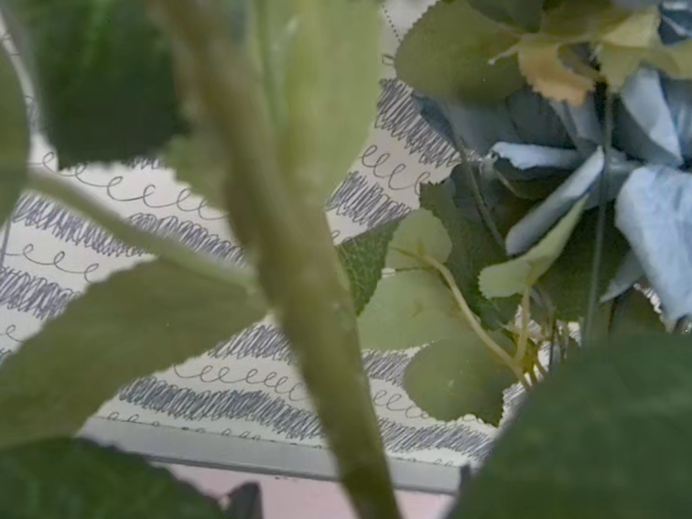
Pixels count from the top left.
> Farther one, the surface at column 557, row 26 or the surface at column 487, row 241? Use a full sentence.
In this photo, of the surface at column 557, row 26 and the surface at column 487, row 241, the more distant one is the surface at column 487, row 241.
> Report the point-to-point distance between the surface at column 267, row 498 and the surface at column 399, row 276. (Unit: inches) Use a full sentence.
Measured in 3D, the distance from the surface at column 267, row 498 to the surface at column 399, row 276 is 10.6 inches.
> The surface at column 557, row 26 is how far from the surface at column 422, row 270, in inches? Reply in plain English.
Straight-line distance, the surface at column 422, row 270 to the surface at column 557, row 26: 3.2 inches.
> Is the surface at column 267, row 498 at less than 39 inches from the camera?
Yes.
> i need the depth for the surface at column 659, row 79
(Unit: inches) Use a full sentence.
Seen from the camera, the surface at column 659, row 79 lies at a depth of 5.2 inches.
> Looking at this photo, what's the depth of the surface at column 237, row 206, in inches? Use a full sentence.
The distance from the camera to the surface at column 237, row 206 is 2.6 inches.
